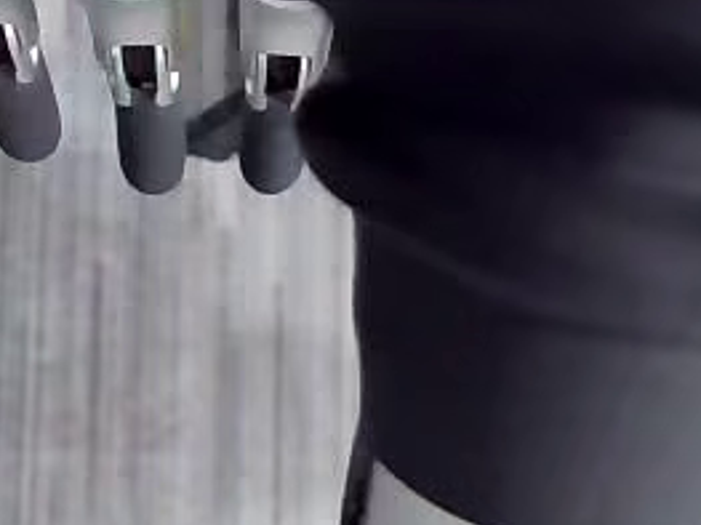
quick check: the point at (489, 323) or the point at (75, 443) closer to cam? -> Between the point at (489, 323) and the point at (75, 443), the lens is nearest to the point at (489, 323).
Could you tell me how far apart the point at (409, 246) and the point at (75, 443) really are? -> distance from the point at (409, 246) to the point at (75, 443) is roughly 625 mm
Using depth, how far is the point at (470, 414) from the point at (417, 462)? -> The distance separating the point at (470, 414) and the point at (417, 462) is roughly 10 mm.
What's the 3D distance the point at (489, 323) to the point at (417, 243)? -> Going straight from the point at (489, 323) to the point at (417, 243) covers 8 mm.
Estimate the distance from the camera to the point at (406, 217). -> Relative to the camera, the point at (406, 217) sits at a depth of 62 mm.
